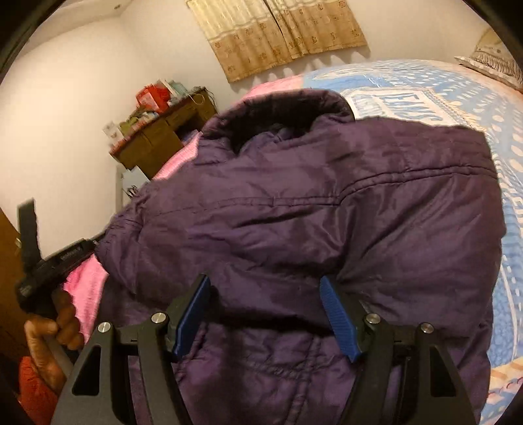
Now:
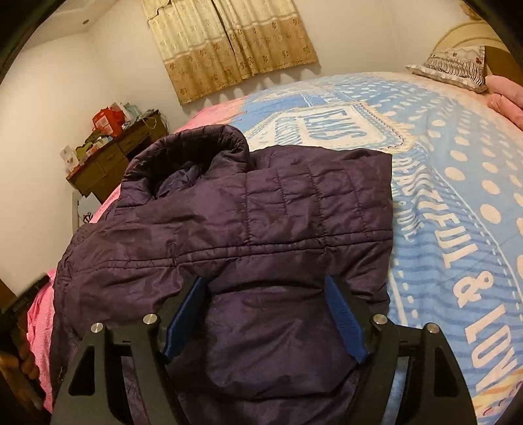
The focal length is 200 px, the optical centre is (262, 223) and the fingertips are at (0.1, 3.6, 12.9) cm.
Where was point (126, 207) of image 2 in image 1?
[206, 164]
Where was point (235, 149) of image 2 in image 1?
[343, 113]
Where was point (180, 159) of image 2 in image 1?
[265, 121]
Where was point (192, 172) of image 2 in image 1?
[284, 133]
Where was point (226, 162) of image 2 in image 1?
[333, 124]
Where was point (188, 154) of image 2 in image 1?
[276, 117]
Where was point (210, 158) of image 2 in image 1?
[308, 120]
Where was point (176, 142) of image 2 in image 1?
[264, 104]
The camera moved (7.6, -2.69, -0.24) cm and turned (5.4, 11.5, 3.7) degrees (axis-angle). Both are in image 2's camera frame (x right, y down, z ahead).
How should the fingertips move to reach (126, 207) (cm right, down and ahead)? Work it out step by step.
Same point in image 1: (206, 164)
Lens distortion: too large to triangulate
Depth by eye ~ 26.1 cm
Right of the camera ~ -21.5 cm
Down from the camera ~ -2.5 cm
From the fingertips = (right, down, depth) - fingertips = (-21.5, -2.5, 26.1) - (0.1, 3.6, 12.9) = (-21.6, -6.1, 13.2) cm
Would the fingertips close on that exact spot? no
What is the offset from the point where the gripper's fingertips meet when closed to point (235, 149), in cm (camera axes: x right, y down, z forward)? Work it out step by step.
Same point in image 1: (343, 113)
Lens distortion: too large to triangulate
Depth by eye ~ 23.2 cm
Right of the camera ~ -3.3 cm
Down from the camera ~ -9.1 cm
From the fingertips = (right, down, depth) - fingertips = (-3.3, -9.1, 23.2) - (0.1, 3.6, 12.9) = (-3.4, -12.7, 10.3) cm
Would the fingertips close on that exact spot? no
